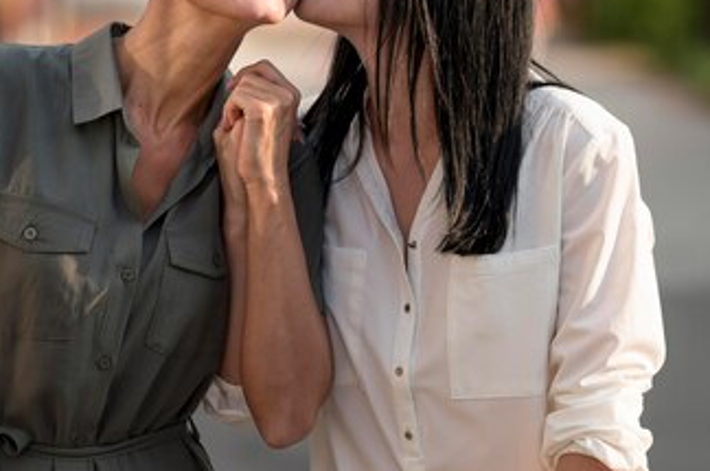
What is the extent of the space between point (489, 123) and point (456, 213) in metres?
0.12

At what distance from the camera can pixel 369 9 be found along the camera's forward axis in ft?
8.97

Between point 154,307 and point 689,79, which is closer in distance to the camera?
point 154,307

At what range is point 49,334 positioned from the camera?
2707 mm

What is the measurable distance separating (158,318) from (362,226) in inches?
10.6

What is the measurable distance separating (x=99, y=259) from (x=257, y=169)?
211 mm

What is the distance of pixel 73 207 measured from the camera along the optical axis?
2.73 m

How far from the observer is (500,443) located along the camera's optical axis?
2.70 metres

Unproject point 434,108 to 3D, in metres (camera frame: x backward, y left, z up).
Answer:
(-2.74, -0.09, 0.15)

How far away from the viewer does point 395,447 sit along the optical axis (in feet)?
8.93

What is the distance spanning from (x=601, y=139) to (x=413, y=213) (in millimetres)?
251

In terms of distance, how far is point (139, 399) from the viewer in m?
2.74

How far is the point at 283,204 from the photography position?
107 inches

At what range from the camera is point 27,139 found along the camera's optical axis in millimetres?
2747

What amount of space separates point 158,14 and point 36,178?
0.27m

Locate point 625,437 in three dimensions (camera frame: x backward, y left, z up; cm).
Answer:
(-261, -30, -22)

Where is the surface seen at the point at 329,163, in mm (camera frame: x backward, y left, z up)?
(-2863, 31, 88)

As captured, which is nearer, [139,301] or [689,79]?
[139,301]

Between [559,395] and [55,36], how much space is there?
2307 cm

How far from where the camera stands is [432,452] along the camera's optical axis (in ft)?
8.88
